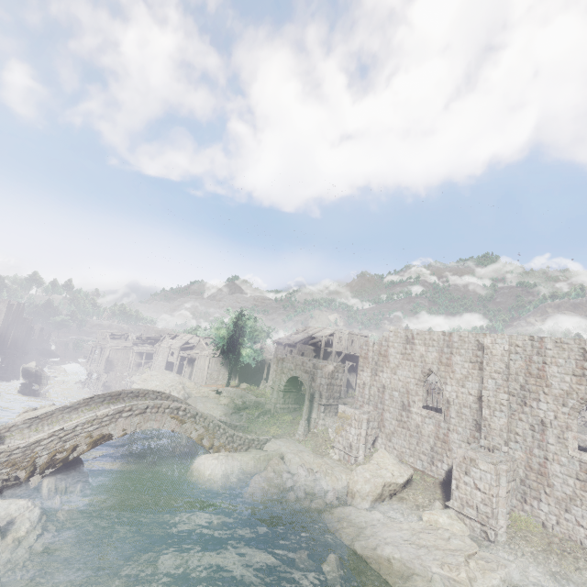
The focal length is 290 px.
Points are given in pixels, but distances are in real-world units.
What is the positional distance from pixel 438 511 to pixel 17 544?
19087 millimetres

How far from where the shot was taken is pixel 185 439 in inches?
971

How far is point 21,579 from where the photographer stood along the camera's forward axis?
1051 centimetres

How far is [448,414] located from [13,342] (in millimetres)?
104833

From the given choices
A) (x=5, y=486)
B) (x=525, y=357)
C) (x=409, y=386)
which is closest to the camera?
(x=5, y=486)

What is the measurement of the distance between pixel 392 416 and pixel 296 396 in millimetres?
12583

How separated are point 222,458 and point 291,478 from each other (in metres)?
4.99

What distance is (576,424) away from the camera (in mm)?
15227

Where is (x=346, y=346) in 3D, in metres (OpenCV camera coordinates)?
(7.32, 7.32, 40.72)

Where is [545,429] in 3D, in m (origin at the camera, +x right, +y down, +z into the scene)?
(13.63, 7.37, 15.89)

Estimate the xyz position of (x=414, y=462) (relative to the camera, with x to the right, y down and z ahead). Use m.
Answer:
(8.48, 11.90, 20.64)

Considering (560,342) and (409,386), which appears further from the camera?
(409,386)

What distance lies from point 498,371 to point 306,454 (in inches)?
571

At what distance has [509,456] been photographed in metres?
16.1

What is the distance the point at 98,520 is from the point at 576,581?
21.5m

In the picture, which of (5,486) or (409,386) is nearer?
(5,486)

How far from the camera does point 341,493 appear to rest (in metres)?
18.3

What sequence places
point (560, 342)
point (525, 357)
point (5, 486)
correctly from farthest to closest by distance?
1. point (525, 357)
2. point (560, 342)
3. point (5, 486)

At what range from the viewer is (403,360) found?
75.6ft

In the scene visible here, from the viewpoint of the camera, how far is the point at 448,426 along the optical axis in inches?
769

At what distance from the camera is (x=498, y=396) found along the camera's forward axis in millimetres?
17547

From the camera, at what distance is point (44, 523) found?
12938 millimetres
